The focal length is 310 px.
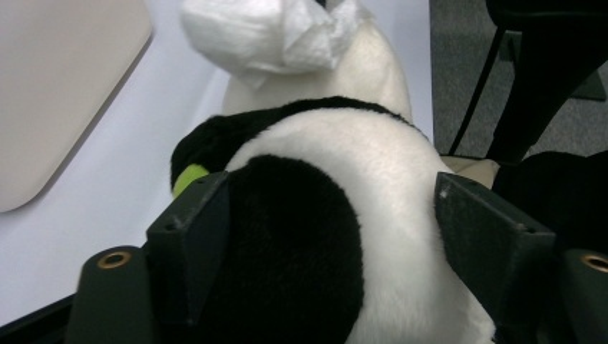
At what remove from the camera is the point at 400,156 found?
0.101 metres

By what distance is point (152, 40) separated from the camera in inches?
13.25

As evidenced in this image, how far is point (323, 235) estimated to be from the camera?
0.301ft

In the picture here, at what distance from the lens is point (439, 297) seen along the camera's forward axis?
8.6 cm

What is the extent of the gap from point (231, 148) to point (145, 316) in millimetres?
75

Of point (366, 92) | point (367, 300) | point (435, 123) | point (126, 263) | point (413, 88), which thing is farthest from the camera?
point (435, 123)

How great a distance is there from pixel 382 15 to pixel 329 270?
33.7 centimetres

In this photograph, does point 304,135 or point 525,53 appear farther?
point 525,53

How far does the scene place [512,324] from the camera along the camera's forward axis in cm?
6.6

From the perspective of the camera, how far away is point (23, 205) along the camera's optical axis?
24.8cm

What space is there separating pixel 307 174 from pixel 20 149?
24.1cm

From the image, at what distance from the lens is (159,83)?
0.307m

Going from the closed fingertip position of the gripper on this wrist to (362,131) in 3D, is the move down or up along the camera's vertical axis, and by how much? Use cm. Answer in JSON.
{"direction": "up", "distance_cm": 2.1}

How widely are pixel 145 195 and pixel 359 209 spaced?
21.2cm

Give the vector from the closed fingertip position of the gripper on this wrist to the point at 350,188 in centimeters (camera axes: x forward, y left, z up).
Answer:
(-1.7, -0.5, 0.2)

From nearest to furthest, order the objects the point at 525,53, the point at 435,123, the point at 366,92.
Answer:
the point at 366,92 → the point at 525,53 → the point at 435,123

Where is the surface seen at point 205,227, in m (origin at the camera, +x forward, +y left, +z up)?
(0.074, 0.024, -0.013)

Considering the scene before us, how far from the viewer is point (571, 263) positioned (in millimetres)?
62

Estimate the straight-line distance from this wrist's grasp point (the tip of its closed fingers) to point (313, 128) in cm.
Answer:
2.5

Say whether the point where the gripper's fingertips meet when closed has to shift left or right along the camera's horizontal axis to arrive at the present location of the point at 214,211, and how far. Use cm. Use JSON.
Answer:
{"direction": "left", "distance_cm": 3.3}

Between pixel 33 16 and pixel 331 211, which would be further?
pixel 33 16

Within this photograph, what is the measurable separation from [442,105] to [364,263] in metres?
1.213

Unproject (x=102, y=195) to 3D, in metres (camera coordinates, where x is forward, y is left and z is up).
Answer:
(0.251, 0.164, -0.019)

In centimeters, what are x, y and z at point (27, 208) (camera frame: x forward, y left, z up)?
(24.7, 22.1, -2.9)

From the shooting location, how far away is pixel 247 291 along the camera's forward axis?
0.279 feet

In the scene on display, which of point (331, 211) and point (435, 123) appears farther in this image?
point (435, 123)

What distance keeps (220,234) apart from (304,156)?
3.6 cm
